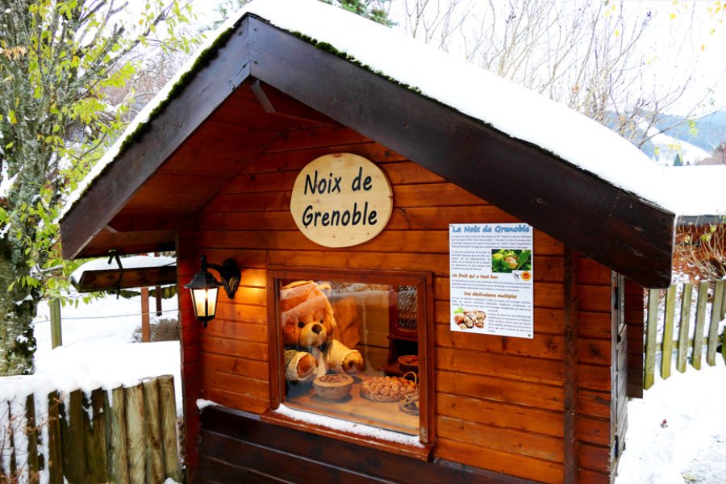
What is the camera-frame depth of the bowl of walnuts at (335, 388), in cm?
345.3
